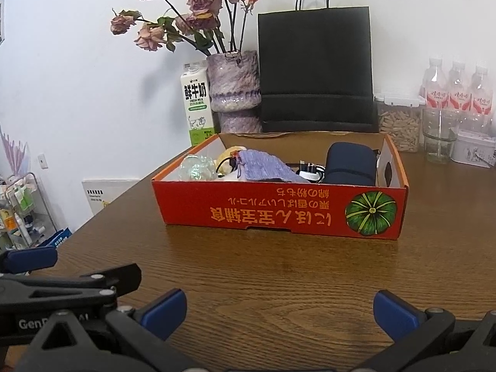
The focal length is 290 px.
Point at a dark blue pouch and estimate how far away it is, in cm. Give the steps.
Position in the image: (350, 163)
Endpoints: (325, 162), (376, 165)
Size in the image = √((376 − 325)² + (165 − 162)²) = 51 px
Real size ≈ 7.2 cm
Distance from the camera = focal length × real size / size in the image = 290 × 7.2 / 51 = 40.9 cm
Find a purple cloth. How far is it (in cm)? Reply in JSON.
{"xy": [265, 166], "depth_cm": 42.4}
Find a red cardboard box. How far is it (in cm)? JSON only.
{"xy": [280, 208], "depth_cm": 34.5}
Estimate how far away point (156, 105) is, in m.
0.845
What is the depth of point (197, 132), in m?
0.740
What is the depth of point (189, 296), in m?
0.283
